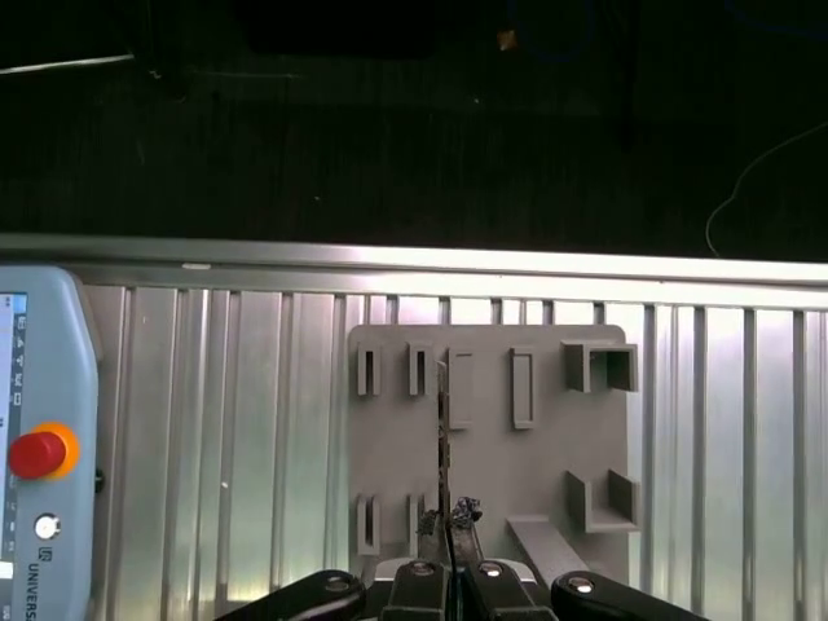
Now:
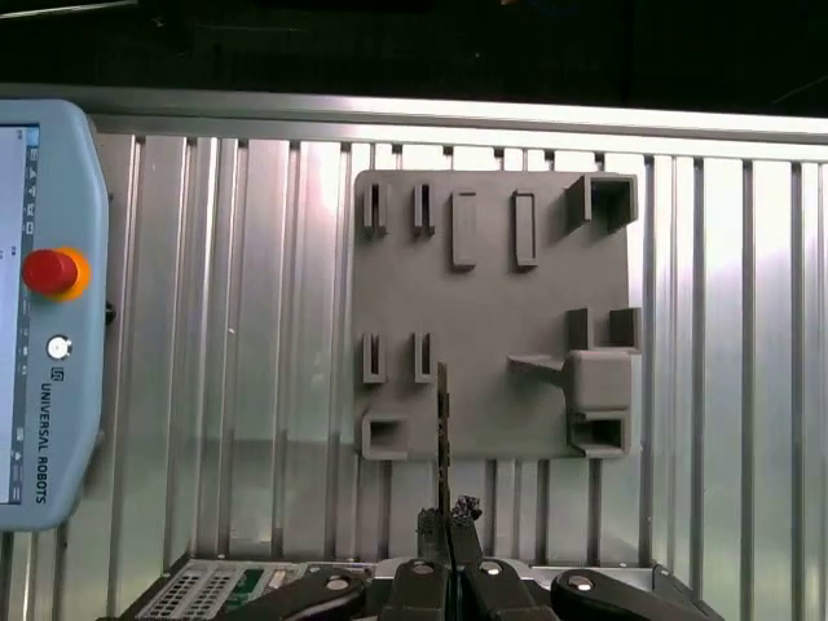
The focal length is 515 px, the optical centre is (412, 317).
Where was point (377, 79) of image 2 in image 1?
[376, 126]
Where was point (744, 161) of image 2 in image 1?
[746, 309]
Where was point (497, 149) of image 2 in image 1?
[494, 299]
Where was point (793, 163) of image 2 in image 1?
[795, 311]
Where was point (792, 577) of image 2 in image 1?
out of view
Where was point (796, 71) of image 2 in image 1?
[798, 118]
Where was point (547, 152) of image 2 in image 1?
[546, 301]
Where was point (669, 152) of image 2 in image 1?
[670, 300]
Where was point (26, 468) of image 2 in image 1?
out of view
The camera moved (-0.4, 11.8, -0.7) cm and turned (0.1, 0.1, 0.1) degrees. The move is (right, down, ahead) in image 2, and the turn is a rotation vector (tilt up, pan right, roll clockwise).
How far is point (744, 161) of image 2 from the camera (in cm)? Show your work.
Same point in image 1: (746, 309)
Lens distortion: small
With the camera's turn undone = (746, 309) rotated by (-0.1, -0.1, -0.1) degrees = (745, 309)
Shift in y = 309 − 161 = 148 px
Pixels from centre = 309 − 317 = -8 px
Depth = (focal length × move down − pixels from centre × move ahead) / shift = (515 × 11.8 − (-8) × (-0.7)) / 148 = (6077 − 5.6) / 148 = 6071.4 / 148 = 41.0 cm
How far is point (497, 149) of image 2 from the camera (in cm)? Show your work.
Same point in image 1: (494, 299)
Lens distortion: small
With the camera's turn undone = (494, 299) rotated by (-0.1, -0.1, -0.1) degrees = (493, 300)
Shift in y = 300 − 149 = 151 px
Pixels from centre = 300 − 317 = -17 px
Depth = (focal length × move down − pixels from centre × move ahead) / shift = (515 × 11.8 − (-17) × (-0.7)) / 151 = (6077 − 11.9) / 151 = 6065.1 / 151 = 40.2 cm
